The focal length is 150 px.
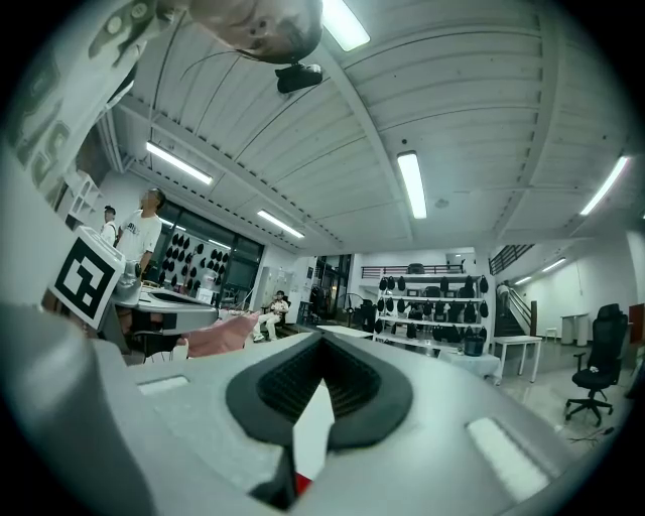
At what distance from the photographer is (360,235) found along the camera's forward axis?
3752 millimetres

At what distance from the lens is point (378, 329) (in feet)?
8.782

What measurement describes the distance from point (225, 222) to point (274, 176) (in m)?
2.402

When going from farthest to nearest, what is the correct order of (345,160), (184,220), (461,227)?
1. (184,220)
2. (461,227)
3. (345,160)

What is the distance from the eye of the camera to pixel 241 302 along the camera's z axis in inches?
163.61

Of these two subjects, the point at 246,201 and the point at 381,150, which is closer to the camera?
the point at 381,150

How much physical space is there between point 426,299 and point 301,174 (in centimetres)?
295.6

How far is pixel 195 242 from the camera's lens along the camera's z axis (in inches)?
127.73

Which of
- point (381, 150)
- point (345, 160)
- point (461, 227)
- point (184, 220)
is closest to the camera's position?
point (381, 150)

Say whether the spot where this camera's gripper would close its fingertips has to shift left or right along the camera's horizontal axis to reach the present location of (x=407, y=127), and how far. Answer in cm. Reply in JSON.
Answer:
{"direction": "right", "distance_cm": 88.8}

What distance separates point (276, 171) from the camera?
2.131 meters

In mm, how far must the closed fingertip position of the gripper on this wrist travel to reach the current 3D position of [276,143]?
2237

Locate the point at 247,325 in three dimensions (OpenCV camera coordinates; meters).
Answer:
(-0.774, 0.686, 1.419)

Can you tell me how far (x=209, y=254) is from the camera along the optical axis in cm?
353.9

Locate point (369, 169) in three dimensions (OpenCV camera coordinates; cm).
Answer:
(63.6, -120.2, 183.9)

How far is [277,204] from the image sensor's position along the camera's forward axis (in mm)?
2682

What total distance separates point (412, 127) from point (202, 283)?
15.068ft

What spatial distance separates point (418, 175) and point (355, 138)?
81.2 centimetres

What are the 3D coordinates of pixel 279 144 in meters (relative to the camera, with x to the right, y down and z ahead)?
(-0.543, -1.463, 1.649)

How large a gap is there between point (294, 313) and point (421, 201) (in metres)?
4.584

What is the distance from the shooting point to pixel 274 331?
3268 millimetres

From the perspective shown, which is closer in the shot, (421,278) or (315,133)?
(315,133)

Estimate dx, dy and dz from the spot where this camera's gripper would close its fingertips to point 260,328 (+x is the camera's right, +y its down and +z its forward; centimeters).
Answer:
(-145.5, 159.1, 319.5)

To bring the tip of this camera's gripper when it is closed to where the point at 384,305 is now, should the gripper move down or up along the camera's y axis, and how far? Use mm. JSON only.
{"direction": "down", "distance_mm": 856}

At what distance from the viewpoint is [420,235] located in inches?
123.61

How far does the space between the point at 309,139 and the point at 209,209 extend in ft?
10.974

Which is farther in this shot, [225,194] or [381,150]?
[225,194]
